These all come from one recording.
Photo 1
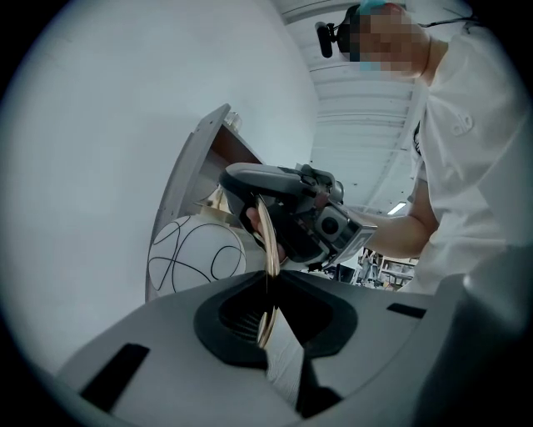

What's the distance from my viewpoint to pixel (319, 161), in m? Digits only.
2.82

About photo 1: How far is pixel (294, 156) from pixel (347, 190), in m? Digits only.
3.45

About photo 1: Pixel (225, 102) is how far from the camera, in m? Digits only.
0.35

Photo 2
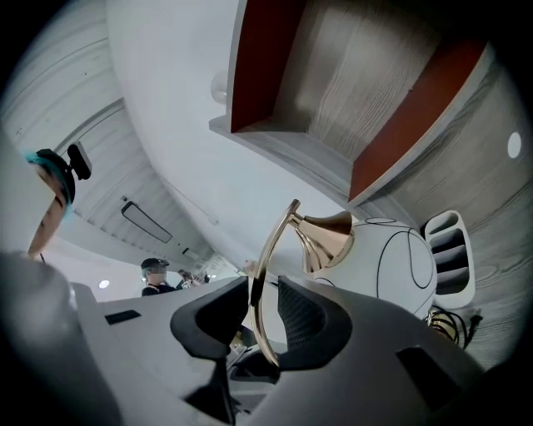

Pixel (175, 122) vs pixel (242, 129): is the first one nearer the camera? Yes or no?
No

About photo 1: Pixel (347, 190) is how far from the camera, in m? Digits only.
3.51

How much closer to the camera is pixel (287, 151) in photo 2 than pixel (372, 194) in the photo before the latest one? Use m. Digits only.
3.00

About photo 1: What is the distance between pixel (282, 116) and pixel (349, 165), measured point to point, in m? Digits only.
2.63

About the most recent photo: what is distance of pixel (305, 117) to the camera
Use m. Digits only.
0.21

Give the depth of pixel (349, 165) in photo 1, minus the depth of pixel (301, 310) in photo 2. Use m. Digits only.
2.46

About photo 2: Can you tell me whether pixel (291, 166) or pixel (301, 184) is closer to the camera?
pixel (291, 166)

